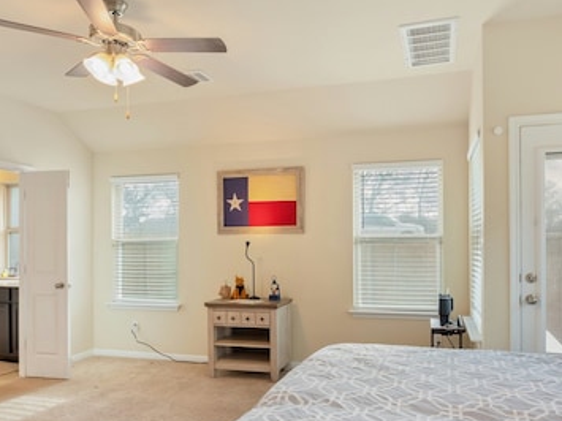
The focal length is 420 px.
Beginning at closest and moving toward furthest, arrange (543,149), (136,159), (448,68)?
(543,149), (448,68), (136,159)

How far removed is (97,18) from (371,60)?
1.97 m

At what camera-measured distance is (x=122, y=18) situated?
2.95 meters

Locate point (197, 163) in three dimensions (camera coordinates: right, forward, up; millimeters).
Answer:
(-926, 5048, 511)

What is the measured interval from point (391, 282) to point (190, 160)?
105 inches

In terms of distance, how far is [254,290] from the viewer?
473 centimetres

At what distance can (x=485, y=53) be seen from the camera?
111 inches

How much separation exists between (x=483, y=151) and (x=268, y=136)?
8.14ft

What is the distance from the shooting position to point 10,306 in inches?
199

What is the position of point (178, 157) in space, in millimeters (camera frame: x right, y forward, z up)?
(-1157, 5145, 590)

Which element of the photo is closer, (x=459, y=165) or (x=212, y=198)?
(x=459, y=165)

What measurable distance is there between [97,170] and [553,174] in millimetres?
4915

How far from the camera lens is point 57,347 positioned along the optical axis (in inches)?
176

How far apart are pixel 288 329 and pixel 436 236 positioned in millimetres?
1838

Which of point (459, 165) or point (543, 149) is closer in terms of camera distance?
point (543, 149)

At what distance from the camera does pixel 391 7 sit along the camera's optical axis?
2.68 metres

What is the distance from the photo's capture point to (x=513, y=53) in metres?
2.76

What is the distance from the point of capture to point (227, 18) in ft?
9.54

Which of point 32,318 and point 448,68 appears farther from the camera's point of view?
point 32,318

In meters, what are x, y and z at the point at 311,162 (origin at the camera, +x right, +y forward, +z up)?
(0.35, 4.60, 0.50)

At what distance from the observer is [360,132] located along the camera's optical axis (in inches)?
174

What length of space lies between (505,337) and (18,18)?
3.81m

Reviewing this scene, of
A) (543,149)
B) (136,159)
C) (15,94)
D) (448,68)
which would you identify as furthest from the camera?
(136,159)
